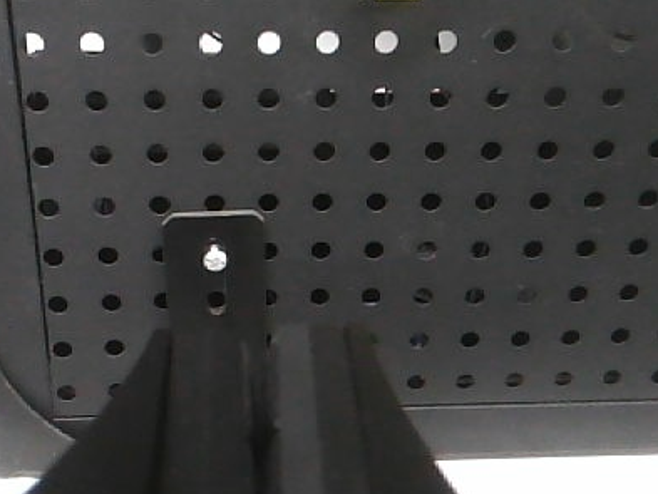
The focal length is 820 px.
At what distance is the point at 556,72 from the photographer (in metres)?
0.230

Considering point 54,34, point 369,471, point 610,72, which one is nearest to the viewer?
point 369,471

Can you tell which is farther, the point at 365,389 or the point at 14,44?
the point at 14,44

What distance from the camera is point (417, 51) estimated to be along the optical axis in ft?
0.730

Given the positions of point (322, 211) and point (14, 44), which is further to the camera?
point (322, 211)

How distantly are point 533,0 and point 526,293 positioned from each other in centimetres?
9.2

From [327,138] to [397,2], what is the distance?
0.137 ft

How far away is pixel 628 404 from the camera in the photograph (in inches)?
11.15

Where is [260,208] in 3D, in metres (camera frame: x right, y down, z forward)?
(-0.020, -0.011, 0.239)

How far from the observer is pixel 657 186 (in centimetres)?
24.9

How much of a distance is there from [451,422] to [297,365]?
0.190 metres

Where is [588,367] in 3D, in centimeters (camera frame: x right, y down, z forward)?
(8.2, 3.8, 27.5)

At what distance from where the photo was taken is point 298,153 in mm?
233

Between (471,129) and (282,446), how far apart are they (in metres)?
0.164

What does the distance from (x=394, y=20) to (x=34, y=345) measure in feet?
0.475

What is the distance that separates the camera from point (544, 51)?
0.226m

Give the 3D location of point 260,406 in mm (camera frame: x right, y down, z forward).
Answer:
(-8, 18, 94)

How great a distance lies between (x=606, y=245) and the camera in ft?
0.840

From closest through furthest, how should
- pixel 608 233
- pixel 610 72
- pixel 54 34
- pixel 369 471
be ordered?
pixel 369 471
pixel 54 34
pixel 610 72
pixel 608 233

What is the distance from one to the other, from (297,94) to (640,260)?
11.7 cm

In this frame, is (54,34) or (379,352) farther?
(379,352)

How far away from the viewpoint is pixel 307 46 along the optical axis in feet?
0.718

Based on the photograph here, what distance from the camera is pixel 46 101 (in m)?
0.222
